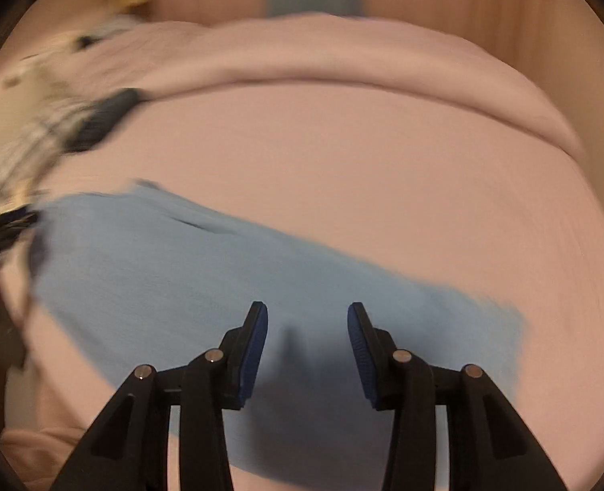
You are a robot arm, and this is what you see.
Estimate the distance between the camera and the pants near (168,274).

22.5 cm

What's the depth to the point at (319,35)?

37.8 cm

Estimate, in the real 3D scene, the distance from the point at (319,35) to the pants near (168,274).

52.1 cm

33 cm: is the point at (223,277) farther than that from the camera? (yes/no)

no

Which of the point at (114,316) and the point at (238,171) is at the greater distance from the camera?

the point at (238,171)

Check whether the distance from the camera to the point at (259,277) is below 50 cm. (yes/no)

yes

